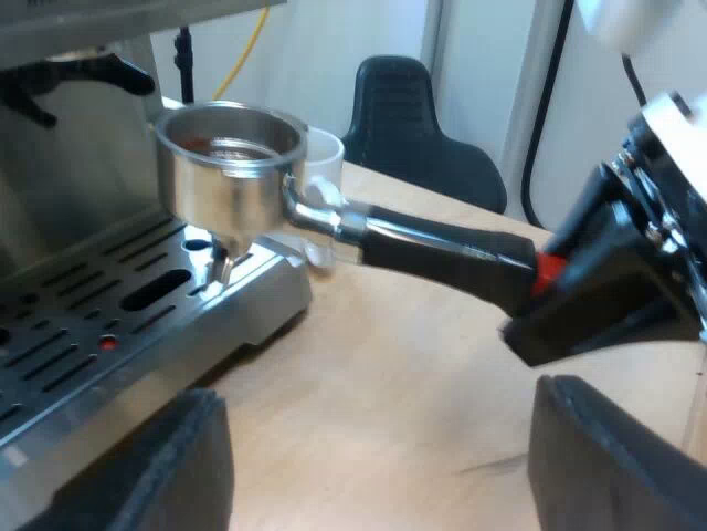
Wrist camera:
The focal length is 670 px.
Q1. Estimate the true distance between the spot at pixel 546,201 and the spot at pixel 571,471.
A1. 1423 millimetres

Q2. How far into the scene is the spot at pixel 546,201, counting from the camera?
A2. 1461 millimetres

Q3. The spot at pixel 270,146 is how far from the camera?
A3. 312 millimetres

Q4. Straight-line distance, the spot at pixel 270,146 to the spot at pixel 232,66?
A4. 1343 millimetres

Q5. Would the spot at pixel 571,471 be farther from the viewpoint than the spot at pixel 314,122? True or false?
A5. false

